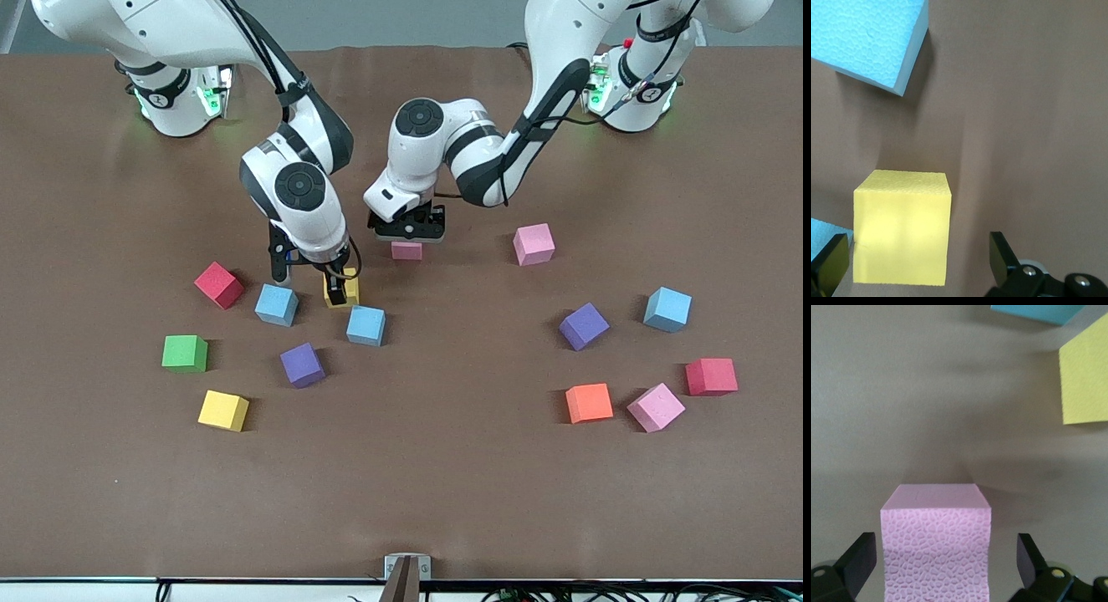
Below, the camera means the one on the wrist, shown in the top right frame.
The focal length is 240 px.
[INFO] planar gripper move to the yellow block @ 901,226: 10 millimeters left and 15 millimeters up
